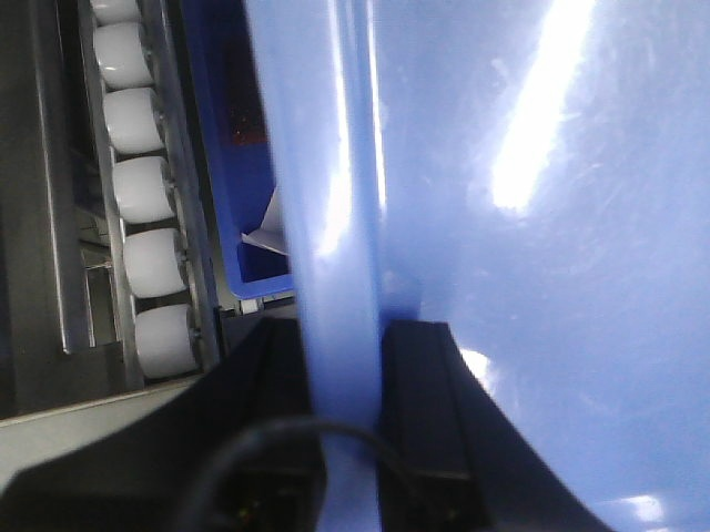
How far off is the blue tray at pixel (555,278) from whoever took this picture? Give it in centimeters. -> ~13.4 cm.
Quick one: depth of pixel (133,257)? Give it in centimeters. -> ~25.9 cm.
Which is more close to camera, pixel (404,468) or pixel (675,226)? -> Pixel (404,468).
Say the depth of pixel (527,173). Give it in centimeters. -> ~12.4 cm.
